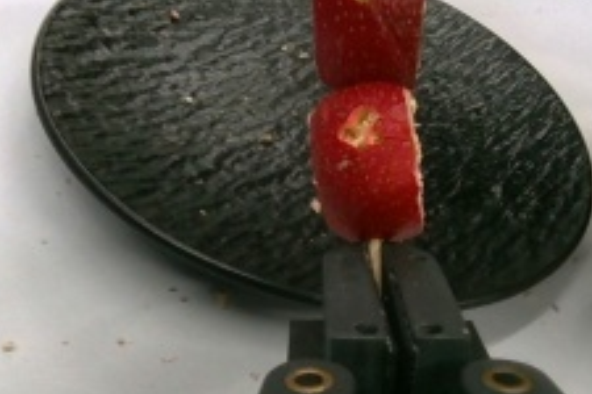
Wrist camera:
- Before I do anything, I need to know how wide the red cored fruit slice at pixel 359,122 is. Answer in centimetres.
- 1.8 cm
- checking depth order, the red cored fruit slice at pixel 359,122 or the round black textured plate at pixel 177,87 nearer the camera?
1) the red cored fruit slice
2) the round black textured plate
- 1)
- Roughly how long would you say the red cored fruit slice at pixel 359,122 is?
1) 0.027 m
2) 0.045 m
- 1)
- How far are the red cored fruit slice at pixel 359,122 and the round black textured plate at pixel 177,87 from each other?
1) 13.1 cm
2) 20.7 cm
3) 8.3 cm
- 1)
